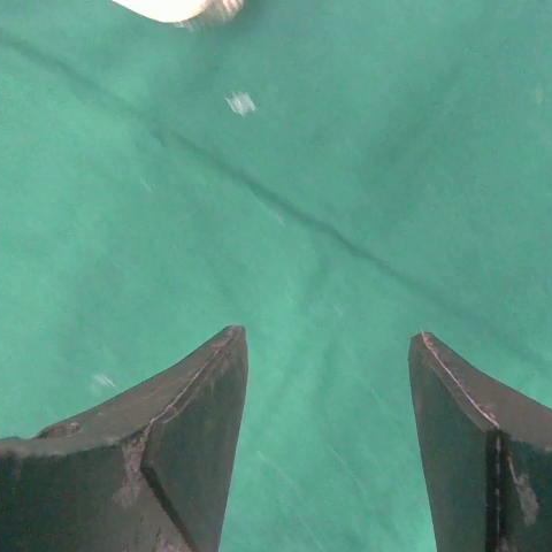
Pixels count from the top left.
distance gripper fingertips→the cloth at (x=516, y=175)? (in centimeters) Digits only.
Answer: 18.9
